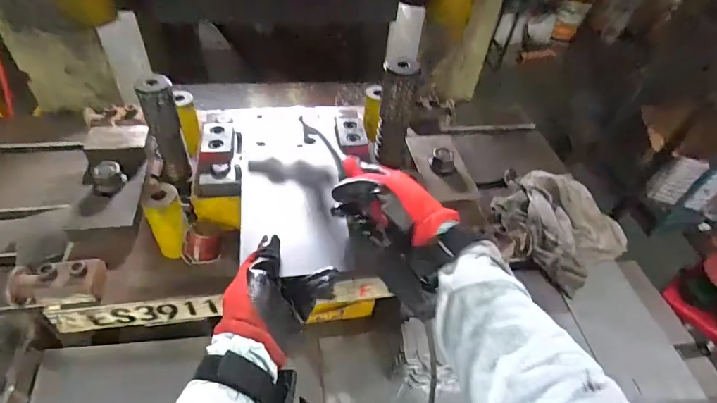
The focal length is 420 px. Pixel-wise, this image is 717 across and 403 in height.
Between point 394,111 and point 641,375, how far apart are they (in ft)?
1.721

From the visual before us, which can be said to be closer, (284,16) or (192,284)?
(192,284)

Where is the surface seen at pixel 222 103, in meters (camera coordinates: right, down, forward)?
(-0.439, -0.316, 1.367)

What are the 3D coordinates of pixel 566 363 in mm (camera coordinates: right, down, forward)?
(144, 112, 292)

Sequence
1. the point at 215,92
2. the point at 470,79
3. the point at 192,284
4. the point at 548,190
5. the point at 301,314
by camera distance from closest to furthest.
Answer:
the point at 301,314 → the point at 192,284 → the point at 548,190 → the point at 470,79 → the point at 215,92

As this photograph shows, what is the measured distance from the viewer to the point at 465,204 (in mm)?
633

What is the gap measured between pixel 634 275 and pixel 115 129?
0.895 m

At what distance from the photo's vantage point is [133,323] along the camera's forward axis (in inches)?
20.50

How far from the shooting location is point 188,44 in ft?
7.104

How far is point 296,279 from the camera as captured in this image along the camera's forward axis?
1.446ft

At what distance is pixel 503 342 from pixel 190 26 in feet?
7.437

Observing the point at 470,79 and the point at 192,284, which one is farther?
the point at 470,79

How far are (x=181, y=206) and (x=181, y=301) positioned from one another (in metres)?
0.115

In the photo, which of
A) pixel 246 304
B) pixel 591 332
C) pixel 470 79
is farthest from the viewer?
pixel 470 79

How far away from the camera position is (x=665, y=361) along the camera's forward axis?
0.629 m

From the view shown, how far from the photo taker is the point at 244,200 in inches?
19.97

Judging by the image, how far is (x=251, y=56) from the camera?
237.3 centimetres

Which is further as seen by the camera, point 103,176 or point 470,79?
point 470,79

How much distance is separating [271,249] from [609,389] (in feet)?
1.016

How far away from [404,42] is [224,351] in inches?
40.88

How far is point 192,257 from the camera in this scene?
53.0 cm

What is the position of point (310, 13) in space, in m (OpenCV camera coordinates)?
(-0.255, -1.008, 2.269)

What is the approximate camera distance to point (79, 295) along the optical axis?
0.466m
